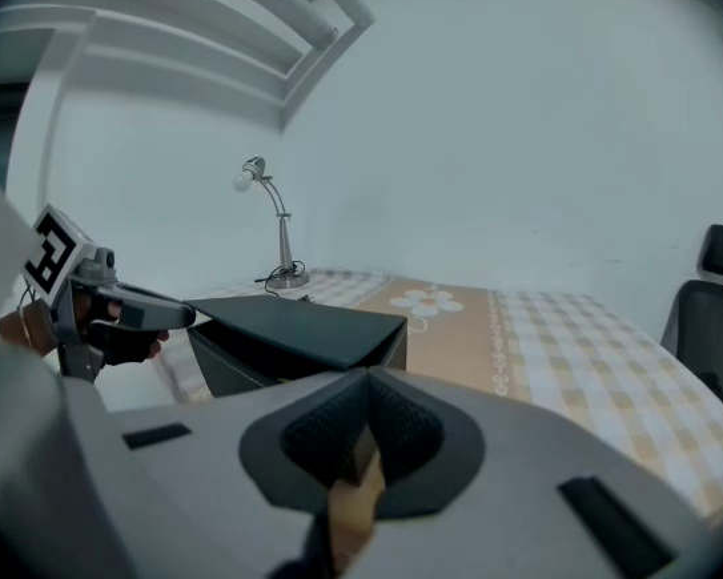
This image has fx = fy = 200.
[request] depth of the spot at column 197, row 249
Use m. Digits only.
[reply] 0.61
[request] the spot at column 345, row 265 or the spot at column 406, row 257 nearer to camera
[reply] spot at column 406, row 257
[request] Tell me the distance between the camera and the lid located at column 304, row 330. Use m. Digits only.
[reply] 0.13
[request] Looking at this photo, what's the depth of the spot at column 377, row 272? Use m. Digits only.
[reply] 0.73
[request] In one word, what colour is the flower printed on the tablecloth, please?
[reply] White
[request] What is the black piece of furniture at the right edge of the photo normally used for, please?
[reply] Sitting on
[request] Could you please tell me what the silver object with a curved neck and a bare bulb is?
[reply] A desk lamp
